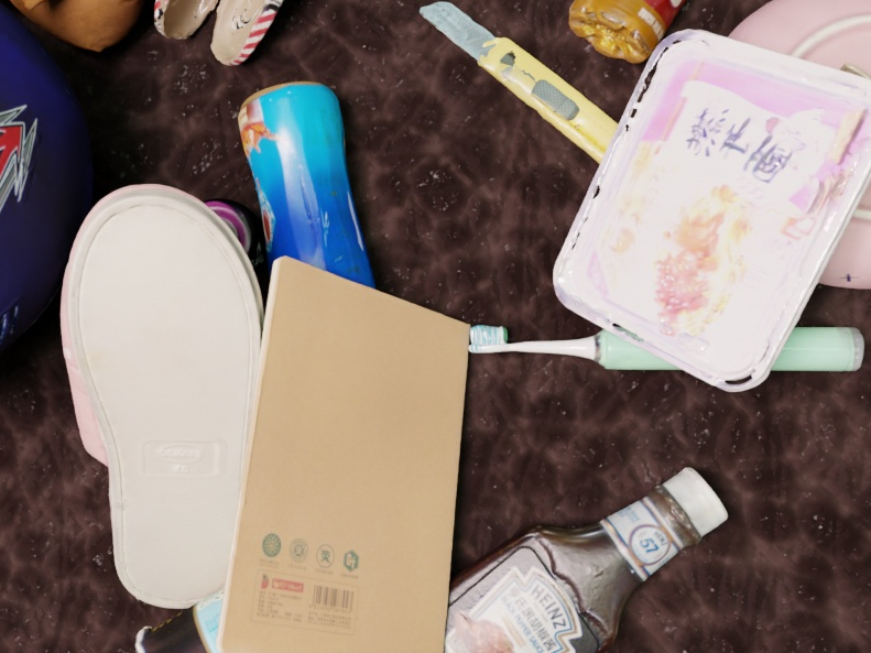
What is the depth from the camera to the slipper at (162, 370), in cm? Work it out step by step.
Edge pixels: (170, 185), (138, 599)
Physical span across the view ≈ 24.1 cm
Apparent span = sqrt((170 - 138)^2 + (599 - 185)^2) = 415 px
Focal length ≈ 1010 px
Distance = focal length * physical span / apparent span = 1010 * 24.1 / 415 = 58.7 cm
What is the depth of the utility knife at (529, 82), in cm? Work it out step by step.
Edge pixels: (434, 2), (608, 145)
Physical span across the view ≈ 14.3 cm
Apparent span = sqrt((608 - 434)^2 + (145 - 2)^2) = 225 px
Distance = focal length * physical span / apparent span = 1010 * 14.3 / 225 = 64.2 cm
